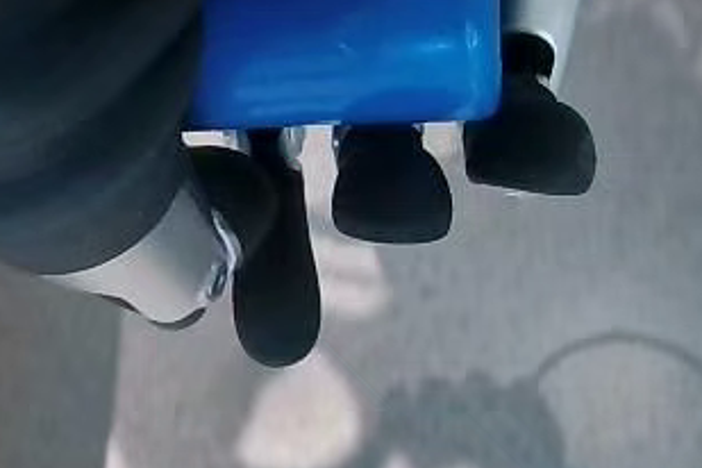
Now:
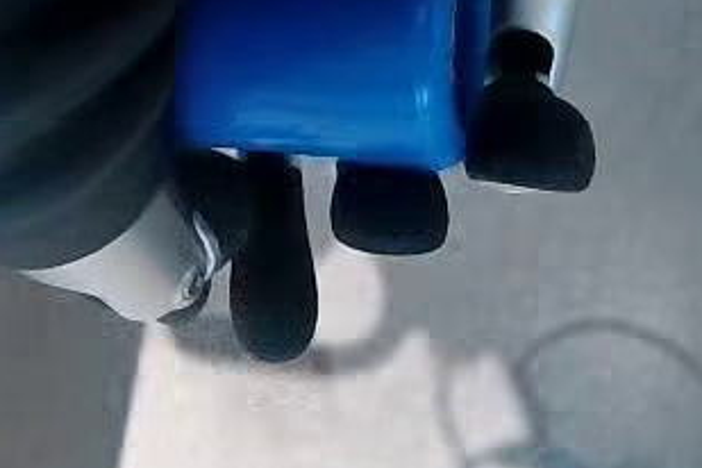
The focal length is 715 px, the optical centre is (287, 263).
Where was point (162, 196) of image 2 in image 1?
on the gripper
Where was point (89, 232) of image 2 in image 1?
on the gripper
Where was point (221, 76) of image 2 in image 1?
on the gripper
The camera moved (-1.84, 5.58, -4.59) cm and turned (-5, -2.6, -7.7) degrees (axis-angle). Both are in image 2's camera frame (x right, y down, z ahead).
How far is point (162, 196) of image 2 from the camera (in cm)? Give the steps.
In image 1: it moves with the camera, so can't triangulate
Depth ≈ 9.8 cm
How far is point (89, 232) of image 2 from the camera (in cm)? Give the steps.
In image 1: it moves with the camera, so can't triangulate
Depth ≈ 8.6 cm
